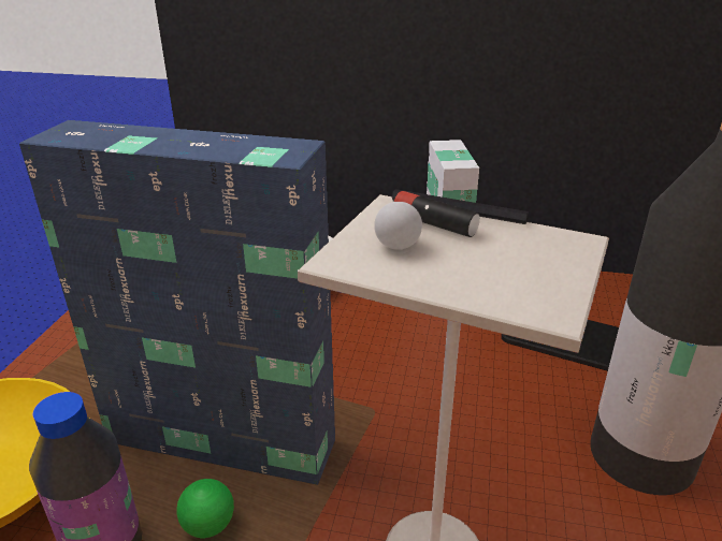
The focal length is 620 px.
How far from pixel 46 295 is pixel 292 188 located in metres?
2.305

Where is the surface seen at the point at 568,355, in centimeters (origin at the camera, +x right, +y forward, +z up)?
(22.1, 66.2, -9.1)

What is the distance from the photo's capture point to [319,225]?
43.6 cm

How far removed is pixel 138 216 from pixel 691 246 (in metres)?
0.372

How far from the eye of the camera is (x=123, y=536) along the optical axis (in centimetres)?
45.3

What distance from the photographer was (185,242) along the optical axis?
0.430m

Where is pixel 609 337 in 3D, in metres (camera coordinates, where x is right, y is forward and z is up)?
(0.274, 0.687, -0.074)

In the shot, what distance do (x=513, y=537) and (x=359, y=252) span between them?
0.288 m

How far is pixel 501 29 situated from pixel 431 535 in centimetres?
63.9

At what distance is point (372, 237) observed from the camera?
0.348 metres

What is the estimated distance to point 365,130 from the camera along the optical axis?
924mm

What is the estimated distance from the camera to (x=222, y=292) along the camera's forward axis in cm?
44.4

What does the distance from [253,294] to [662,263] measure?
0.937 ft

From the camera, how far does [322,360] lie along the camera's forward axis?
0.489 meters

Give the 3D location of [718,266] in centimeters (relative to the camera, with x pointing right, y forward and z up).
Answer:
(23.3, 40.6, 0.3)

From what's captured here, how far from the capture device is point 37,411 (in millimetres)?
404

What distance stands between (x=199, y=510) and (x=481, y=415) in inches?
10.77

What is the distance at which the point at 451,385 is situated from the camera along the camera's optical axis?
377mm
